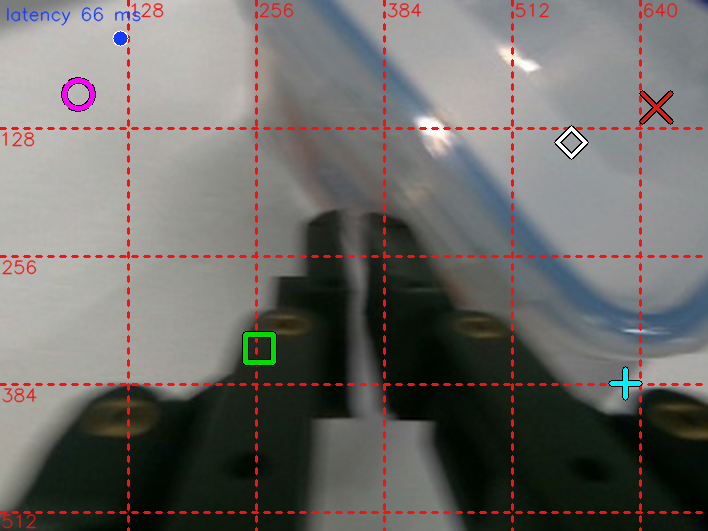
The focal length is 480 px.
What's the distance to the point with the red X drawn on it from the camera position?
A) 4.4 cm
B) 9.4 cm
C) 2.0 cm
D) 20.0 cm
D) 20.0 cm
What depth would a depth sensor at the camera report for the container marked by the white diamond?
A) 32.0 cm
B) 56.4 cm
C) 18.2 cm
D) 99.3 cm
C) 18.2 cm
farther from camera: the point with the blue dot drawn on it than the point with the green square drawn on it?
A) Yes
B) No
A) Yes
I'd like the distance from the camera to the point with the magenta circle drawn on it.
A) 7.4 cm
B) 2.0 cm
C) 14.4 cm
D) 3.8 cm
C) 14.4 cm
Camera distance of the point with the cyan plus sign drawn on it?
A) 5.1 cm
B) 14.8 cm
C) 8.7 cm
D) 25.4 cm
B) 14.8 cm
